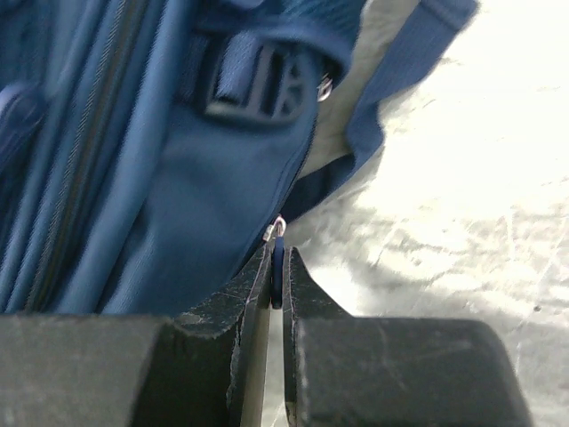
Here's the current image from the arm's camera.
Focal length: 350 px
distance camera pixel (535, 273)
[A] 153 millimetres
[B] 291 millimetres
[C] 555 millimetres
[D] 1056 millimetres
A

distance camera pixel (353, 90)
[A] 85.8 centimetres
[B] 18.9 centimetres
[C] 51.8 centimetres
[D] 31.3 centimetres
B

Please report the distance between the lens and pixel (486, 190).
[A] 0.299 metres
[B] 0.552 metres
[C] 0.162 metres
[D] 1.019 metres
C

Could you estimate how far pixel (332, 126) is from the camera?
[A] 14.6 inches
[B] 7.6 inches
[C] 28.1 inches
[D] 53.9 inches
B

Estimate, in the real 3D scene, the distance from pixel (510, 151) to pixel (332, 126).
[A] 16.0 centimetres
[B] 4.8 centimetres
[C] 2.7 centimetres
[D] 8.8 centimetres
D

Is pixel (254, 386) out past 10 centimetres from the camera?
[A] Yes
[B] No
B

